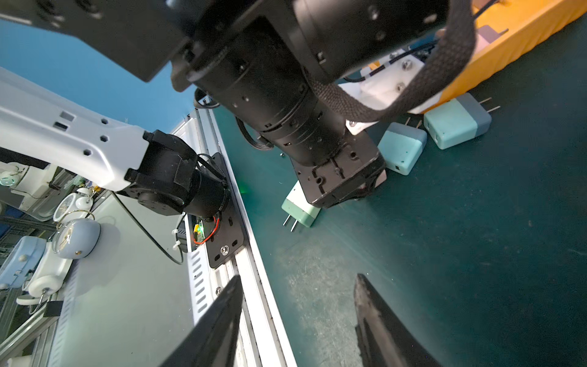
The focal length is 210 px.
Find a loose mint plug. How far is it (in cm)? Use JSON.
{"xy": [298, 209], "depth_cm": 25.9}
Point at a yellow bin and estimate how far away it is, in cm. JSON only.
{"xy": [508, 51], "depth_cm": 20.1}
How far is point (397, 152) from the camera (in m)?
0.231
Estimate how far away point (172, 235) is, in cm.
39.0
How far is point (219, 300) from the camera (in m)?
0.084
